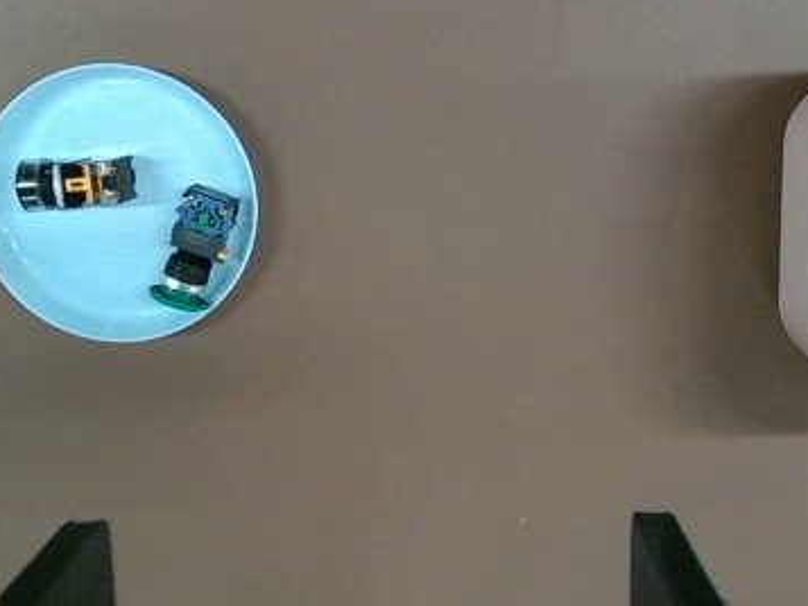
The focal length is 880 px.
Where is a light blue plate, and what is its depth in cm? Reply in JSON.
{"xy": [80, 265], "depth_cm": 59.3}
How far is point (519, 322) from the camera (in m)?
0.61
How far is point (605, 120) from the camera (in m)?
0.59
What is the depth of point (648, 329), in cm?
61.3
